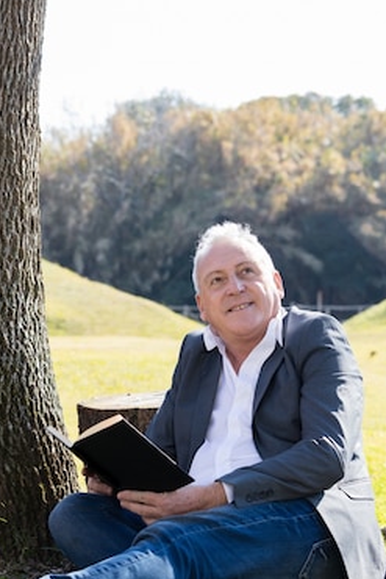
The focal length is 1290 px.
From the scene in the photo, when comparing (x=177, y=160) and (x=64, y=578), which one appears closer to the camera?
(x=64, y=578)

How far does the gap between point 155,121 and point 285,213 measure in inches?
344

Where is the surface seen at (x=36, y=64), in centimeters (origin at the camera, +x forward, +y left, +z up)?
(582, 71, 102)

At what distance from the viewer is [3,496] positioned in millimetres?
5520

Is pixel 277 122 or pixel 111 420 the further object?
pixel 277 122

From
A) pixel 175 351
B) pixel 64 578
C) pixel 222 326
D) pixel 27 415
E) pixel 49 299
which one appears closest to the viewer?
pixel 64 578

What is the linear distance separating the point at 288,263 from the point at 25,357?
50214 millimetres

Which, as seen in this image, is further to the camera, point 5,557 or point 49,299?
point 49,299

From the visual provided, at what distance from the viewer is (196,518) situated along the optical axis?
171 inches

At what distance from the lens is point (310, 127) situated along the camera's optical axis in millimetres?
60188

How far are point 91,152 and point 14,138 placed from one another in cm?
5450

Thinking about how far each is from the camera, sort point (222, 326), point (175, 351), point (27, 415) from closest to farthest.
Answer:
point (222, 326)
point (27, 415)
point (175, 351)

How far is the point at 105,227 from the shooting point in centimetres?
5752

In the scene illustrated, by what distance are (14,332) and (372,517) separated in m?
1.78

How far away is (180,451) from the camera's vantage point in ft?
16.0

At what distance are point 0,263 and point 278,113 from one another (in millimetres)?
54510

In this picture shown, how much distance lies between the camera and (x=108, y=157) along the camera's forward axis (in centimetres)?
5930

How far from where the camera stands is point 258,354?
15.7 ft

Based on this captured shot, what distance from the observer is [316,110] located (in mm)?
64253

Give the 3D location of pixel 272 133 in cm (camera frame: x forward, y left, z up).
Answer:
(5746, -356, 694)

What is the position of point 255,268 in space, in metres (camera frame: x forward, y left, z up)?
(4.75, -0.23, 0.08)

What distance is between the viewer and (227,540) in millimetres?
4326

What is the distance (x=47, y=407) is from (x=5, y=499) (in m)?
0.44
